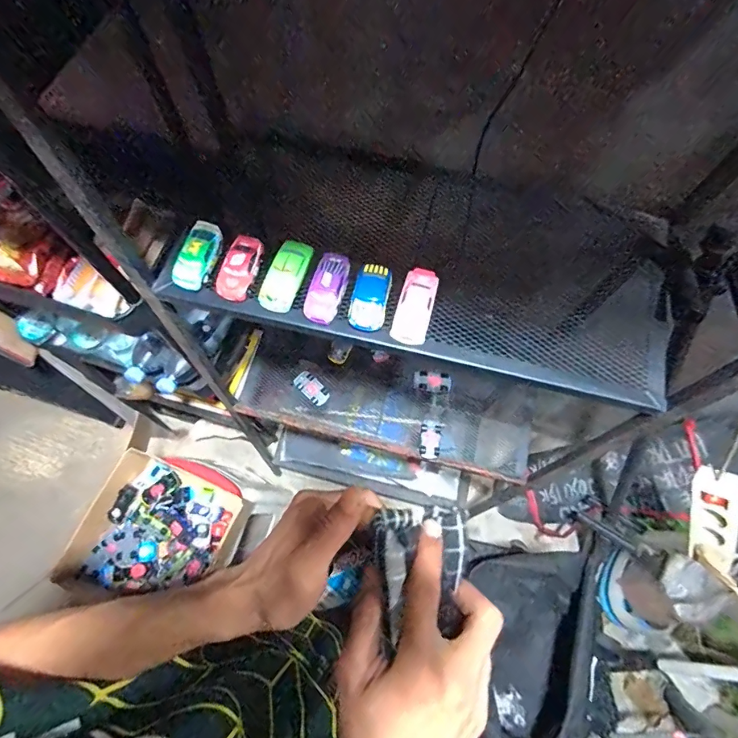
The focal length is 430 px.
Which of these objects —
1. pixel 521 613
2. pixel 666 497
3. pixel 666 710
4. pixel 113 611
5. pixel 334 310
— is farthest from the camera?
pixel 666 710

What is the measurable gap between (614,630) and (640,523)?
1.814 ft

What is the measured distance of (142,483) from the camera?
92.7 centimetres

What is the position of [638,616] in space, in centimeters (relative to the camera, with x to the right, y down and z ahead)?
(77.7, 71.3, 124.9)

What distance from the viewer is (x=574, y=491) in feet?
4.050

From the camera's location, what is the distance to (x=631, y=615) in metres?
1.257

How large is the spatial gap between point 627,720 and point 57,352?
182.2 cm

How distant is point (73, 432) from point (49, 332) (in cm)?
79.6

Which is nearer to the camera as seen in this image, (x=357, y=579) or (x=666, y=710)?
(x=357, y=579)

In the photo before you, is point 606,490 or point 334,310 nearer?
point 334,310

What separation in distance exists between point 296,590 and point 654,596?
1403 millimetres

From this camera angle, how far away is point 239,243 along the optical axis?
1.554 feet

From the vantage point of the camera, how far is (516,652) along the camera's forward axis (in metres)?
0.883

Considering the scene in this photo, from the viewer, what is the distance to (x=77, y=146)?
475 mm

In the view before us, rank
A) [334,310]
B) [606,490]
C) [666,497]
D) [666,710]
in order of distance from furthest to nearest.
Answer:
[666,710] > [606,490] > [666,497] > [334,310]

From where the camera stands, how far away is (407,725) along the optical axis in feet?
0.735

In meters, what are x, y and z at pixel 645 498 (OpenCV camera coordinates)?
(0.682, 0.320, 1.072)

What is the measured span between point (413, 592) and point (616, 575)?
134.9 cm

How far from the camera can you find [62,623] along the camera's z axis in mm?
290

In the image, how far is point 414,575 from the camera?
25.2 cm

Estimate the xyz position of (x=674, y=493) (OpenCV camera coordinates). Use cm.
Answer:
(72.2, 29.3, 102.5)

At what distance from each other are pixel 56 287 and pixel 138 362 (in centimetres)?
23.2

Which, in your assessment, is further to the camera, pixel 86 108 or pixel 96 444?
pixel 96 444
